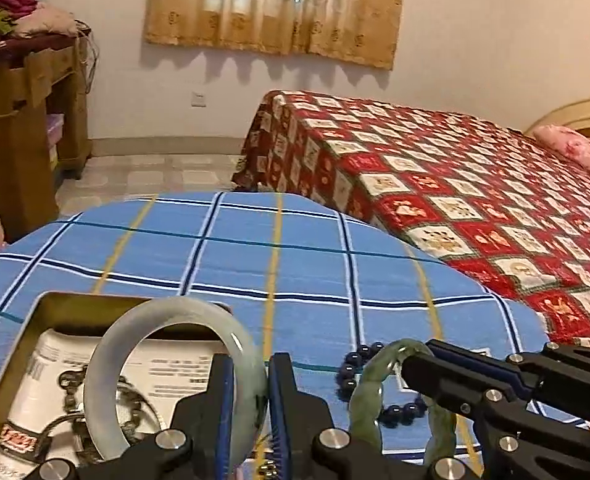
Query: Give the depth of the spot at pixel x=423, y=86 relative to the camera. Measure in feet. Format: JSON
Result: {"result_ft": 7.8}
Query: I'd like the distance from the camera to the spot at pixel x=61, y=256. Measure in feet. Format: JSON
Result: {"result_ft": 1.1}
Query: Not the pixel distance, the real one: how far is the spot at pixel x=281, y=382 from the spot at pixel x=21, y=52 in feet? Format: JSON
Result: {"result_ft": 3.9}
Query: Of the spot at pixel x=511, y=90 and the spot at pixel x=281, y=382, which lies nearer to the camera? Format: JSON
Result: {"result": "spot at pixel x=281, y=382"}
